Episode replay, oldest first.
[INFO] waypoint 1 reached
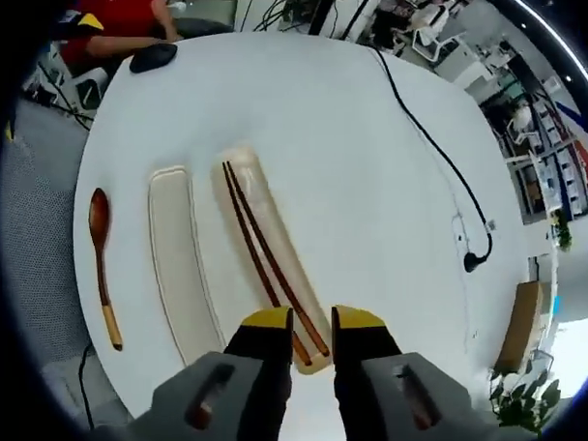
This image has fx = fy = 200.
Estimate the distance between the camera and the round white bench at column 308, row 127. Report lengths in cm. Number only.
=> 24.9
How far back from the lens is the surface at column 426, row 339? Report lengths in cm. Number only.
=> 21.9
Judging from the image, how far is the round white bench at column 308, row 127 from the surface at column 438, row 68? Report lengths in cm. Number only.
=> 364.8
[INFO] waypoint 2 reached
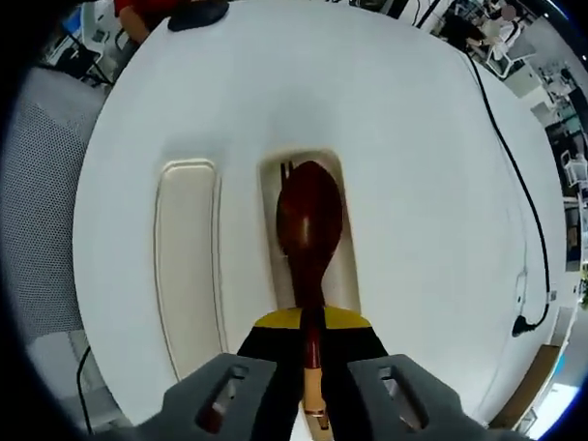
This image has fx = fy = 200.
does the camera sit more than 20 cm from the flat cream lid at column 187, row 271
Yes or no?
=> no
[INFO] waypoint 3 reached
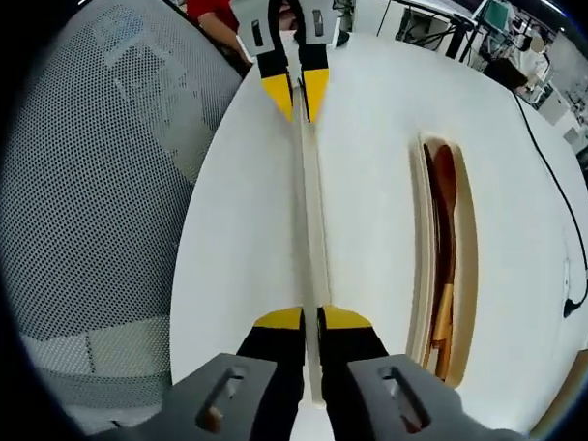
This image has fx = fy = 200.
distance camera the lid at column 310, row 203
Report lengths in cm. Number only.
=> 15.7
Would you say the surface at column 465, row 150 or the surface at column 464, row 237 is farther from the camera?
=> surface at column 465, row 150
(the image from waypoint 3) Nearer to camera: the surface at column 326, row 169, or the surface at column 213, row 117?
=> surface at column 326, row 169
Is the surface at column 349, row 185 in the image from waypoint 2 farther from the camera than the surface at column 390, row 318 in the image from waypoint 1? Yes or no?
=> no
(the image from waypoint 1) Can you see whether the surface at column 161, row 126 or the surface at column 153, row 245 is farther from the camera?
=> surface at column 161, row 126
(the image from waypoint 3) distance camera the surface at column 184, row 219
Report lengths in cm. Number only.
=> 20.8
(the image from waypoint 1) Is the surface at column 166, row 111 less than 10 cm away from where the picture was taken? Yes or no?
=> no
